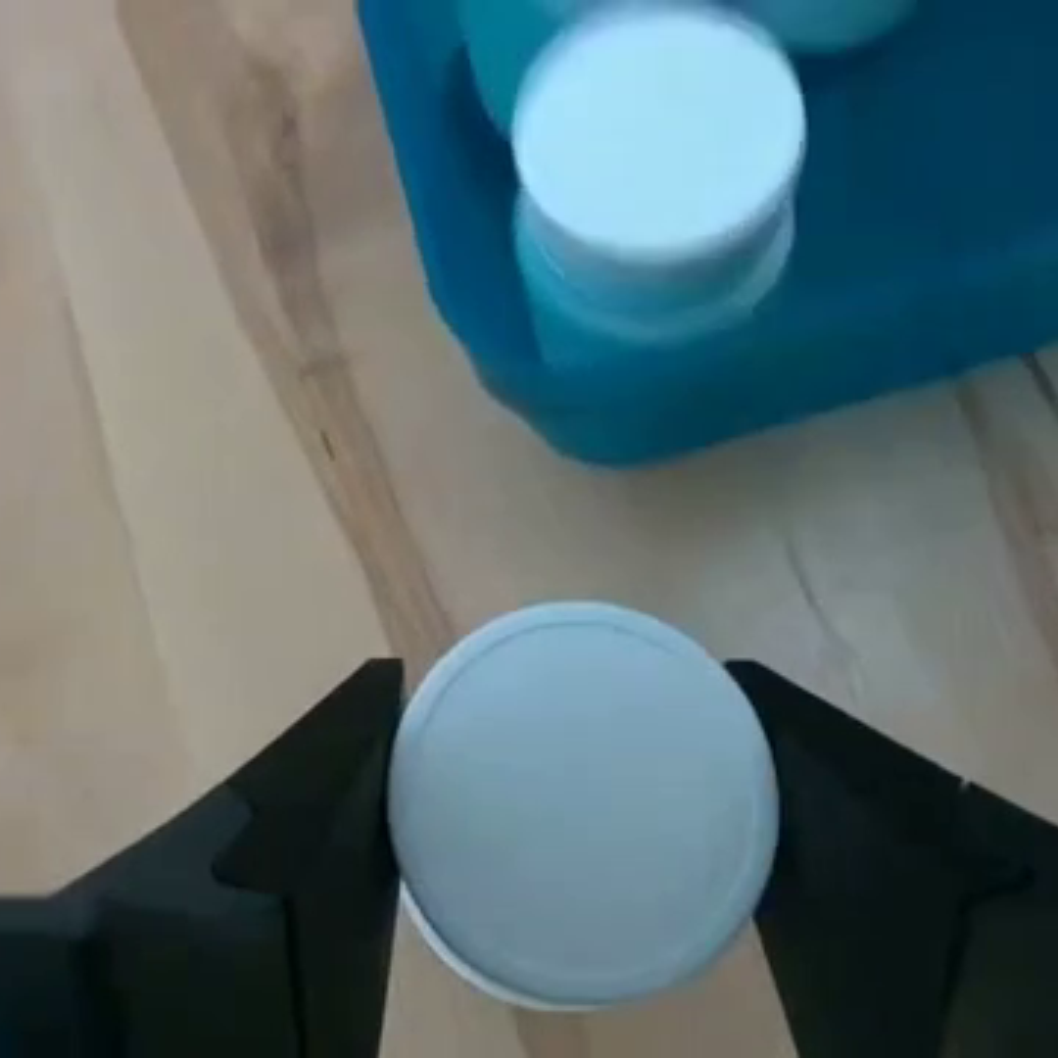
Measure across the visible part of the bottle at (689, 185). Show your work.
True size ≈ 3.3 cm
Edges: (521, 185), (794, 185)
Apparent size = 794 − 521 = 273 px
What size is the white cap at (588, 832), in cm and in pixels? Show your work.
True size ≈ 3.5 cm
Edges: (543, 606), (622, 1000)
Apparent size = √((622 − 543)² + (1000 − 606)²) = 402 px
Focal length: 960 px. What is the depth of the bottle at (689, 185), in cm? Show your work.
Depth = focal length × true size ÷ apparent size = 960 × 3.3 ÷ 273 = 11.6 cm
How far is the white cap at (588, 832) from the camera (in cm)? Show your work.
Depth = focal length × true size ÷ apparent size = 960 × 3.5 ÷ 402 = 8.4 cm
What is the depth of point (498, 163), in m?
0.20
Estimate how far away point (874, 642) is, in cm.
16.9
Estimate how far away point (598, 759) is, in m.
0.09
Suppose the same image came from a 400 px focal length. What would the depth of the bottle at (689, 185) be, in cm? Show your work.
Depth = focal length × true size ÷ apparent size = 400 × 3.3 ÷ 273 = 4.8 cm
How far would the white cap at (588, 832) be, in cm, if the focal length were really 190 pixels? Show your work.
Depth = focal length × true size ÷ apparent size = 190 × 3.5 ÷ 402 = 1.7 cm
